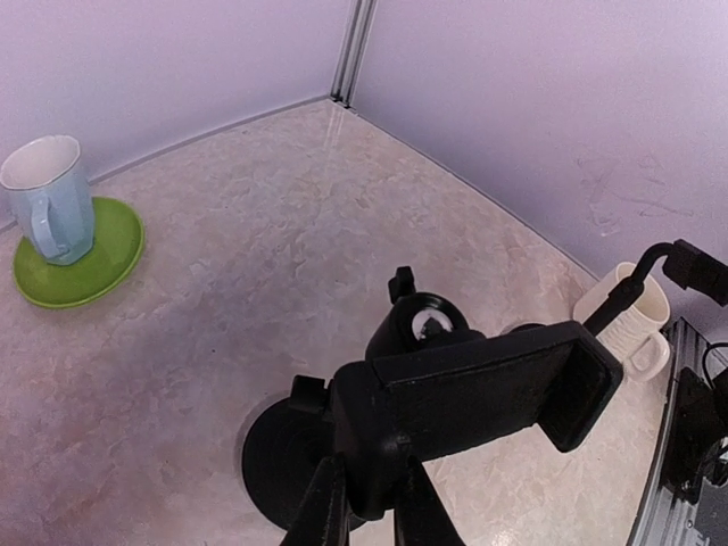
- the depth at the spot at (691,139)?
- 39.6 cm
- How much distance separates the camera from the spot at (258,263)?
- 39.5 cm
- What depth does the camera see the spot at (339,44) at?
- 64.2 cm
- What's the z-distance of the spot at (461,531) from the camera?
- 26.4 cm
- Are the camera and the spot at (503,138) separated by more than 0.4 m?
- Yes
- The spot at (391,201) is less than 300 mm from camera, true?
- No
